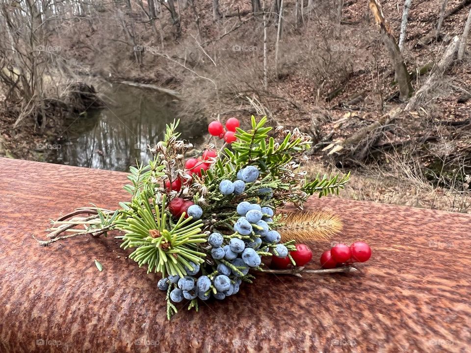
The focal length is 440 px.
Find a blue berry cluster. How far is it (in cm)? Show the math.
Position in the image: (202, 284)
Edges: (158, 287), (241, 281)
Size in pixels = √((241 − 158)² + (287 − 281)²) = 83 px
Actual size ≈ 3.5 cm
Distance = focal length × actual size / size in pixels = 440 × 3.5 / 83 = 18.6 cm
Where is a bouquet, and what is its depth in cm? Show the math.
Position in the image: (219, 212)
Edges: (42, 241), (344, 185)
Size in pixels = √((344 − 42)² + (241 − 185)²) = 307 px
Actual size ≈ 13.7 cm
Distance = focal length × actual size / size in pixels = 440 × 13.7 / 307 = 19.6 cm
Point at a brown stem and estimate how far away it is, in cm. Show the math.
Position in the image: (302, 270)
Edges: (262, 271), (357, 269)
Size in pixels = √((357 − 262)² + (271 − 269)²) = 95 px
Actual size ≈ 4.5 cm
Distance = focal length × actual size / size in pixels = 440 × 4.5 / 95 = 20.8 cm
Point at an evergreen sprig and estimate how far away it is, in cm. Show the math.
Position in the image: (160, 237)
Edges: (122, 211), (201, 262)
Size in pixels = √((201 − 122)² + (262 − 211)²) = 94 px
Actual size ≈ 3.7 cm
Distance = focal length × actual size / size in pixels = 440 × 3.7 / 94 = 17.3 cm
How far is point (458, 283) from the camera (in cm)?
20.0
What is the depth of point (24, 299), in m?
0.21
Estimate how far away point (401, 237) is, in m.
0.24
